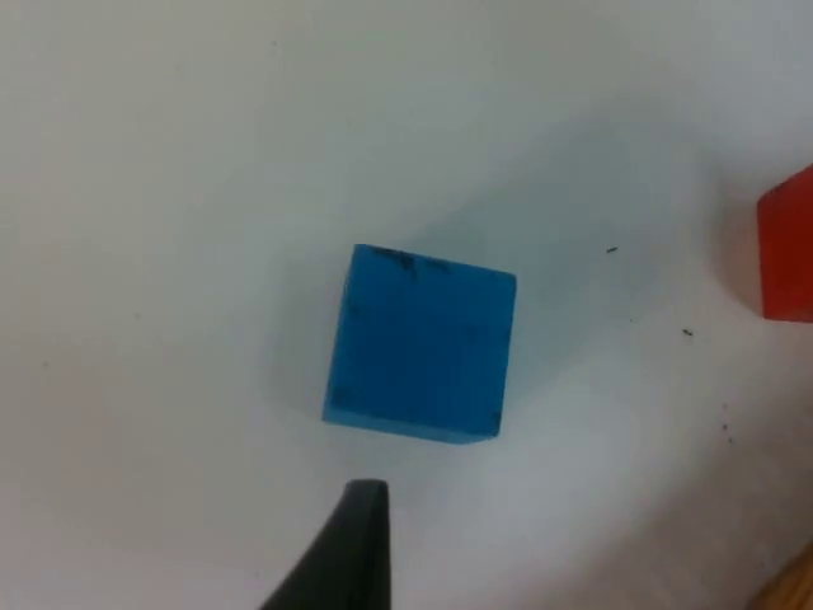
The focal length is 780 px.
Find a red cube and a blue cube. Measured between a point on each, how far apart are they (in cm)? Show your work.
Red cube: pixel (792, 243), depth ≈ 27.1 cm
Blue cube: pixel (418, 345), depth ≈ 21.6 cm
Offset across the image ≈ 13.3 cm
Depth offset = 27.1 − 21.6 = 5.5 cm
Distance = √(offset across the image² + depth offset²) = √(13.3² + 5.5²) = 14.4 cm
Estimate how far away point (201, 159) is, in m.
0.272
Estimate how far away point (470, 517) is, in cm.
25.7
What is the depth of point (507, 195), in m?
0.286
